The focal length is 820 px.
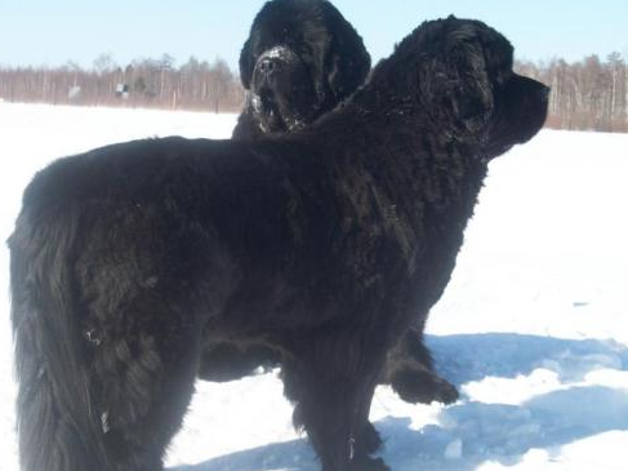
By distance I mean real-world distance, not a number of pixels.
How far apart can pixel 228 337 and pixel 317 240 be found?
562 mm

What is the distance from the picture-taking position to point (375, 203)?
3.66 m

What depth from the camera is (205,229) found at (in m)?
3.11

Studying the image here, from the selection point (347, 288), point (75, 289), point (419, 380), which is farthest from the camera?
point (419, 380)

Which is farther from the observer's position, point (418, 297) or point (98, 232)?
point (418, 297)

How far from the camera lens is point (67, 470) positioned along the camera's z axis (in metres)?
2.90

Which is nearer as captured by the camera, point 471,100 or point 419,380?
point 471,100

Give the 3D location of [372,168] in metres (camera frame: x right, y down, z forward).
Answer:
(0.26, -0.31, 3.74)

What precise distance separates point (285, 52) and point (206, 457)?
94.5 inches

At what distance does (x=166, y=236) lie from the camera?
3.01 m

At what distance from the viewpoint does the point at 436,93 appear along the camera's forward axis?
3887 mm

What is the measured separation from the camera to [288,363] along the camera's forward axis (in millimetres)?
3862

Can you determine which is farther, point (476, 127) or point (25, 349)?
point (476, 127)

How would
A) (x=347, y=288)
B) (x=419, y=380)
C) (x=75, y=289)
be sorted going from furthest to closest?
(x=419, y=380) > (x=347, y=288) > (x=75, y=289)

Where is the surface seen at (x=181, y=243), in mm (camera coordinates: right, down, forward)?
(-495, 29, 3033)

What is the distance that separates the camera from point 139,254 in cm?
295

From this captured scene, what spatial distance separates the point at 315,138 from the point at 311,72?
4.25 feet

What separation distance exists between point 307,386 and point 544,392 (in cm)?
190

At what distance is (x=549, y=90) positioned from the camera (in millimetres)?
4317

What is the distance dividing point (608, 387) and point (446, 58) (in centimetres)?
236

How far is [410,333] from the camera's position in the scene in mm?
5227

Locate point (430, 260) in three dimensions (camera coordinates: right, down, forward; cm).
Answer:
(53, 11, 376)

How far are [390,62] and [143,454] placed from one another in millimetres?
2219
